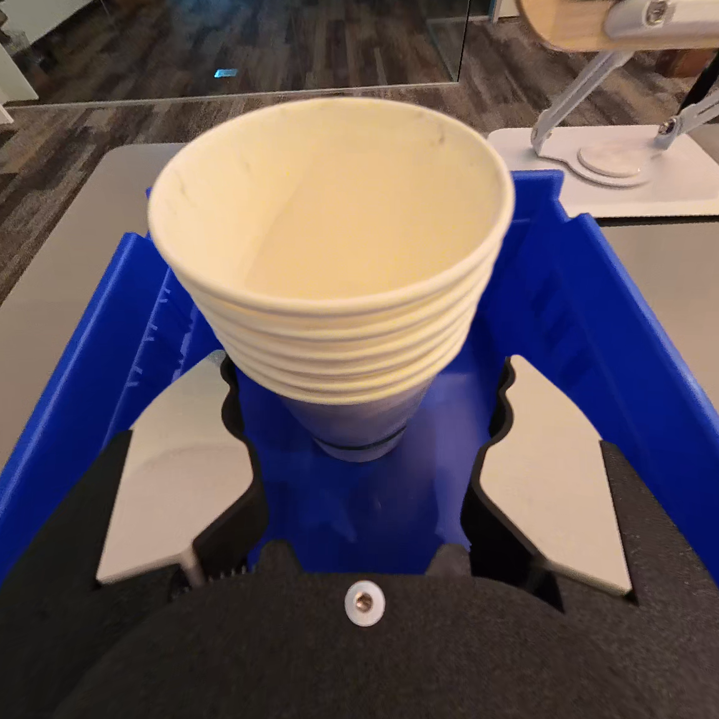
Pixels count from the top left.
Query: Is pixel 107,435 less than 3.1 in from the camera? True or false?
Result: false
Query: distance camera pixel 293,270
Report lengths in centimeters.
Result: Close to 13.2 cm.
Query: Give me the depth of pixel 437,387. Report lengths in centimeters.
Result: Looks like 22.1 cm.
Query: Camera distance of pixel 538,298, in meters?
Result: About 0.183 m from the camera.
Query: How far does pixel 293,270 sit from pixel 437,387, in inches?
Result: ~5.1 in
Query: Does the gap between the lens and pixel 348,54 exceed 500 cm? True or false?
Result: false
